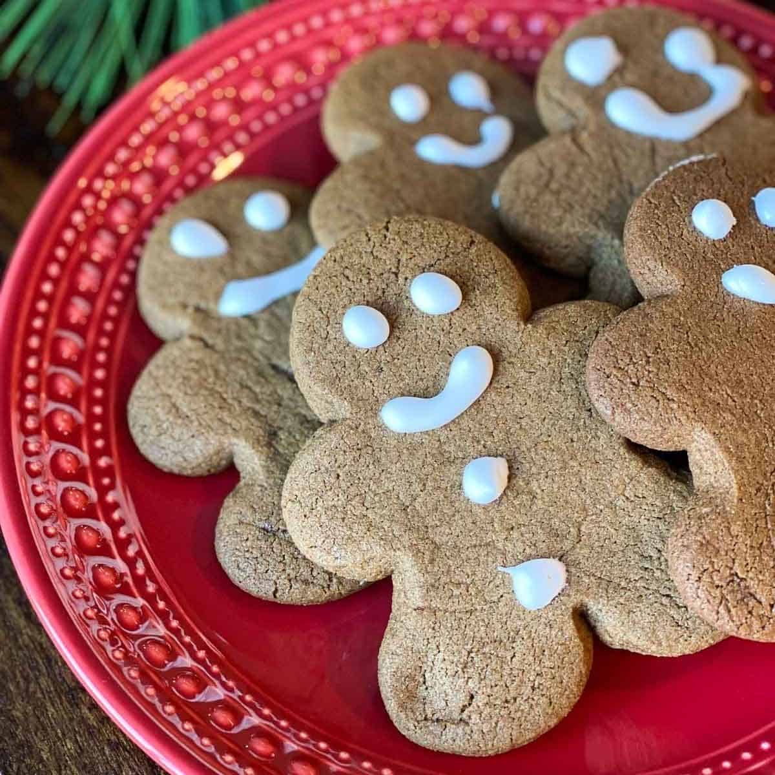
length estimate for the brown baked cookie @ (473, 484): 8.6 cm
